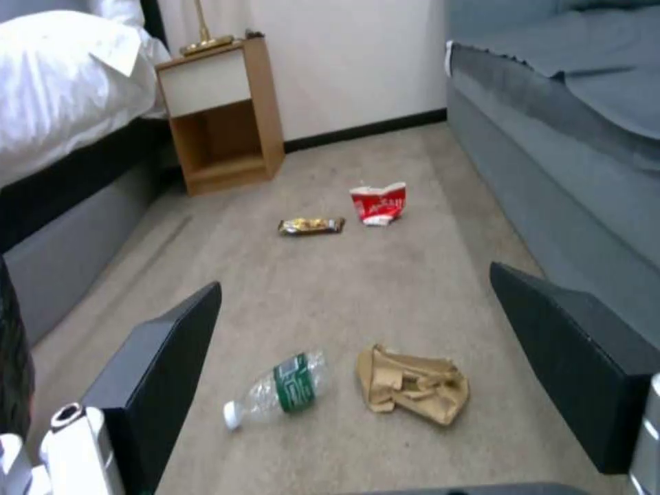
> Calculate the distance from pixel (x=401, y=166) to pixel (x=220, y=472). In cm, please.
104
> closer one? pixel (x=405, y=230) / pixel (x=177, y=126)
pixel (x=405, y=230)
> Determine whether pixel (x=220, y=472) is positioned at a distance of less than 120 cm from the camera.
yes
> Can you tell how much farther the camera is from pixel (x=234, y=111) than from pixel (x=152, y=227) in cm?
35
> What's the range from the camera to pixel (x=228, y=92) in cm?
138
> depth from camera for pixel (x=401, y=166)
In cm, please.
132
